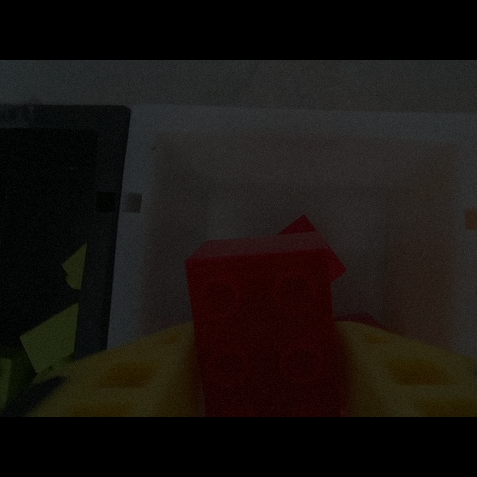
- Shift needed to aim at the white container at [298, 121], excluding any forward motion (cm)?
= right by 1.0, up by 5.0
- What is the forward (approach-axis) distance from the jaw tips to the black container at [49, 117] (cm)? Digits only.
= 5.3
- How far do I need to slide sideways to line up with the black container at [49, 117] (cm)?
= left by 7.8
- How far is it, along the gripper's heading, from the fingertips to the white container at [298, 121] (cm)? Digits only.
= 4.7
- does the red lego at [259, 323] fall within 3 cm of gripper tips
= yes
